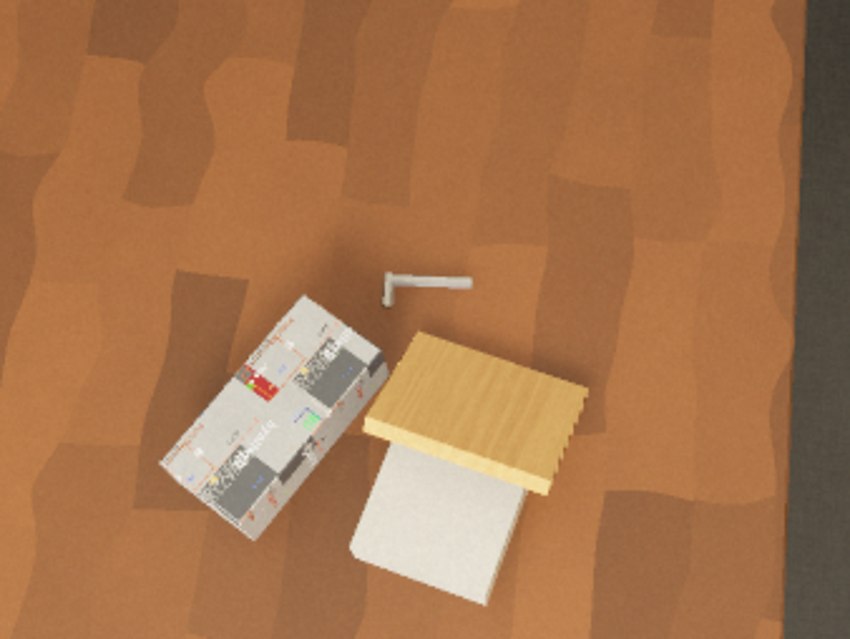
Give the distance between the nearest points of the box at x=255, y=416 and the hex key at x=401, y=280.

0.029m

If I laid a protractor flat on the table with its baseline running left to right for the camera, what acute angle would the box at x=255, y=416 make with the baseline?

52°

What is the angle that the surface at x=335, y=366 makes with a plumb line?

90°

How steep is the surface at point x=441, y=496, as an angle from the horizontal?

0°

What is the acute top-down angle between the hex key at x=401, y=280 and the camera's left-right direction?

4°

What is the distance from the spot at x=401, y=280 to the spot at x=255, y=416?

0.123m

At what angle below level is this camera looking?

69°

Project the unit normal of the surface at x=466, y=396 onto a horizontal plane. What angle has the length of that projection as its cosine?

57°

